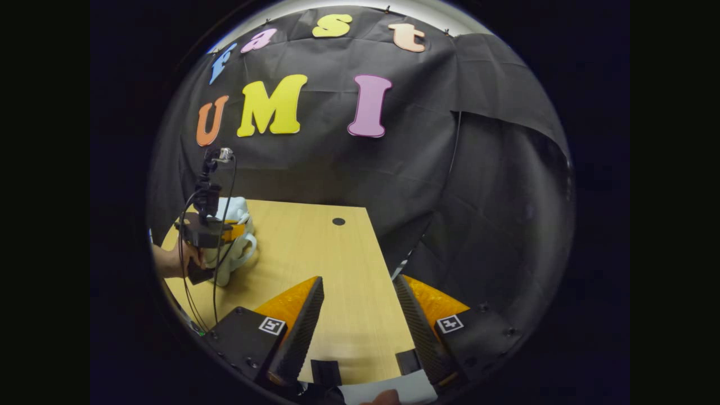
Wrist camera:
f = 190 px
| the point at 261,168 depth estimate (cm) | 79.2 |
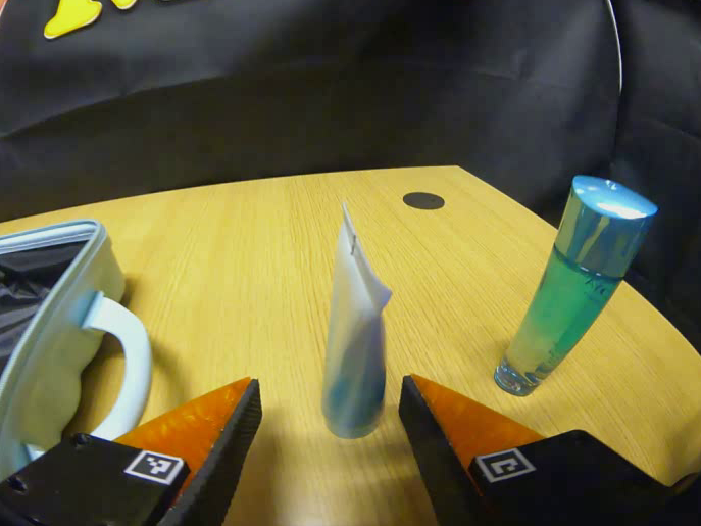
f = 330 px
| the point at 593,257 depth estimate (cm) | 9.5 |
